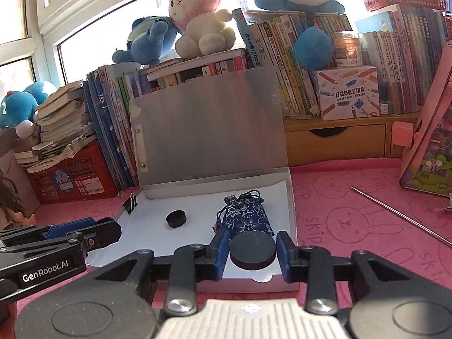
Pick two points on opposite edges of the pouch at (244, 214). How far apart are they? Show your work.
Physical span ~ 7.1 cm
Edges: (216, 216), (266, 213)
Span in the image = sqrt((266 - 216)**2 + (216 - 213)**2) = 50 px
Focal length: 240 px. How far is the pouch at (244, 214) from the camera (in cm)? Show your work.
Distance = focal length * physical span / span in the image = 240 * 7.1 / 50 = 34.1 cm
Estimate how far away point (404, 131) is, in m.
0.343
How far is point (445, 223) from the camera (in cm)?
26.0
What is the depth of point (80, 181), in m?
0.513
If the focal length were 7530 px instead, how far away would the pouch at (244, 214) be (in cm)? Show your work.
Distance = focal length * physical span / span in the image = 7530 * 7.1 / 50 = 1069.3 cm
